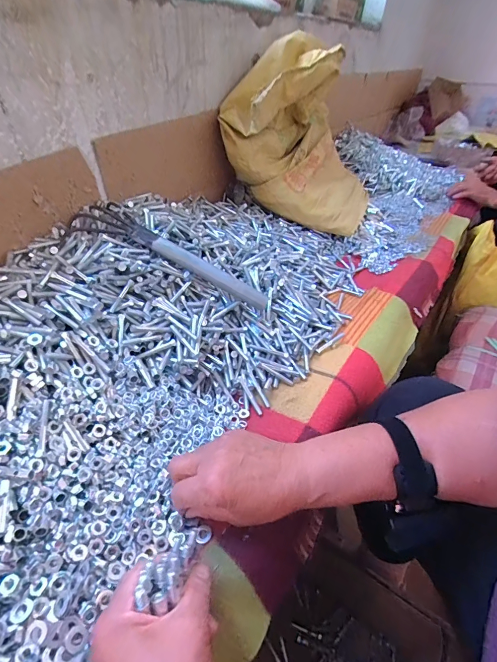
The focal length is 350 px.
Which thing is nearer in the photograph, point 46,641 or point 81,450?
point 46,641

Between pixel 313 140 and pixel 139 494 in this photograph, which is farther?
pixel 313 140

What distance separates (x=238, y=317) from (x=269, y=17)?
787 mm

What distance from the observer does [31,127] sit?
465 millimetres

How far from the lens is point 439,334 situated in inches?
41.85

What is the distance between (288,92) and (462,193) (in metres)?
0.635

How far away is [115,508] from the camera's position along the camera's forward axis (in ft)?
1.106

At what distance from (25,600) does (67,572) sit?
0.032 metres

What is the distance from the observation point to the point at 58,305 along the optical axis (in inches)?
16.46

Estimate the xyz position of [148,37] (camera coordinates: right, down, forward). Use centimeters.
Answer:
(-16.2, -47.7, 56.1)

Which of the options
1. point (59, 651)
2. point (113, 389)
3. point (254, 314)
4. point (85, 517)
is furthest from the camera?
point (254, 314)

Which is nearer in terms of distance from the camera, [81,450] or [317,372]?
[81,450]

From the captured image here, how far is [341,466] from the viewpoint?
30.9cm

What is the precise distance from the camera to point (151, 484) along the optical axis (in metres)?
0.356

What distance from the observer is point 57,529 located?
312 millimetres

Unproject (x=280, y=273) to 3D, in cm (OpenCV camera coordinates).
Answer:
(5.5, -10.0, 59.9)

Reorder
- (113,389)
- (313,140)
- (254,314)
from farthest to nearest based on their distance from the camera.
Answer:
1. (313,140)
2. (254,314)
3. (113,389)

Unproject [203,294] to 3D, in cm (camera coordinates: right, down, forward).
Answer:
(-6.8, -5.5, 52.0)

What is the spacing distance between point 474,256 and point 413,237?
190 mm

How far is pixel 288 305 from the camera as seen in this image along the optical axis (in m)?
0.566

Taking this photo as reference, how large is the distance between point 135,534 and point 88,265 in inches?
13.19

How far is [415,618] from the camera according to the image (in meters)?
0.535

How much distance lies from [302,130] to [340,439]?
820mm
